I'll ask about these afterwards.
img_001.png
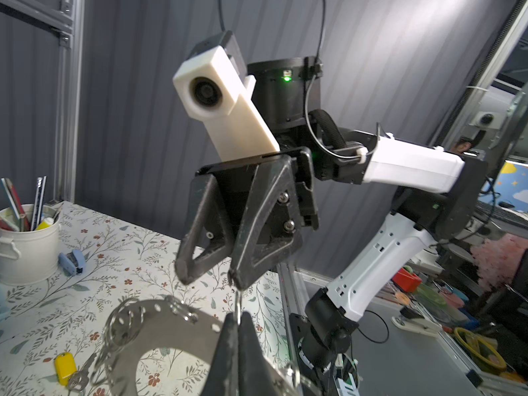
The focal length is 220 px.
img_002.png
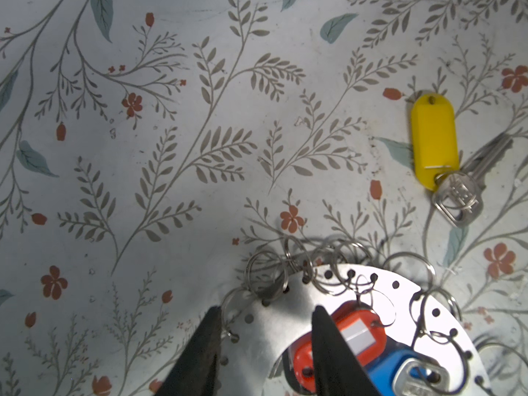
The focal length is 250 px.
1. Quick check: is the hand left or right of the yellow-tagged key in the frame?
left
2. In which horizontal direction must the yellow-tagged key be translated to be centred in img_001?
right
